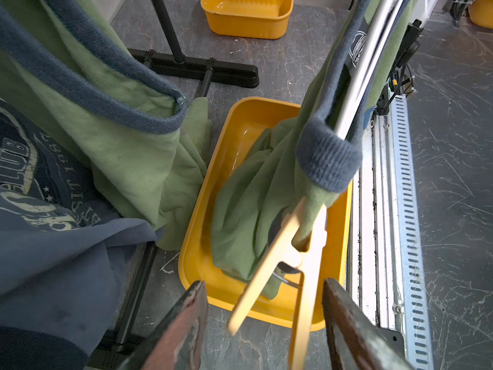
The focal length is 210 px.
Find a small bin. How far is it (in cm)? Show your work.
Pixel: (244, 18)
Edge pixels: (207, 19), (288, 19)
Size in pixels = 288 − 207 = 81 px
Physical size ≈ 21.8 cm
Depth = focal length × physical size ÷ size in pixels = 210 × 21.8 ÷ 81 = 56.5 cm
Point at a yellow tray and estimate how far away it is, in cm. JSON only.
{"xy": [256, 113], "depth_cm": 44.4}
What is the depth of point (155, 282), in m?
0.363
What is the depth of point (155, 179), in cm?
21.5
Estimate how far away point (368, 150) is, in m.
0.465
